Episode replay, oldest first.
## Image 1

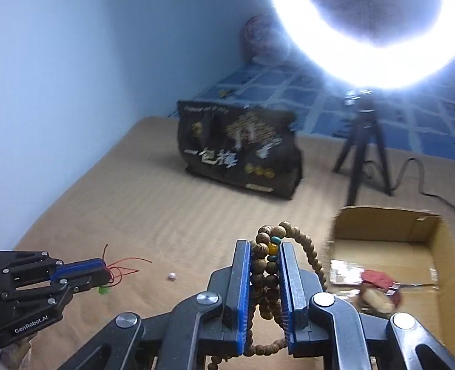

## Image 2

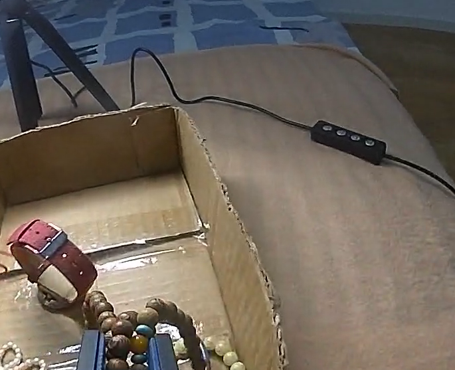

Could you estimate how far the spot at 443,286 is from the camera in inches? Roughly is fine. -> 10
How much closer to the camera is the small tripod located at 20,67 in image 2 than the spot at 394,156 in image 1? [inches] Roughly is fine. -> 6
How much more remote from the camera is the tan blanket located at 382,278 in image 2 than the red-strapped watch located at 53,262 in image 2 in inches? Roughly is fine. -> 2
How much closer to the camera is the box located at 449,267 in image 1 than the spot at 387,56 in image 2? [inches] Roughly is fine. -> 45
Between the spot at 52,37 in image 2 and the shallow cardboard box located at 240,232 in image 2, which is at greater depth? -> spot at 52,37 in image 2
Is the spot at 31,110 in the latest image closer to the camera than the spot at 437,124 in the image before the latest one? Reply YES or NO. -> YES
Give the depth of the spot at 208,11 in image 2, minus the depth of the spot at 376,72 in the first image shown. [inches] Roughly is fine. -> 19
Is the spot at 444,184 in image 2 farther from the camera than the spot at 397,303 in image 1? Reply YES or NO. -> YES
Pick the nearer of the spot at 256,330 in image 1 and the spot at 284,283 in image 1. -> spot at 284,283 in image 1
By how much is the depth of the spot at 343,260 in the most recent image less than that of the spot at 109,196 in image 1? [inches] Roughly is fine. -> 10
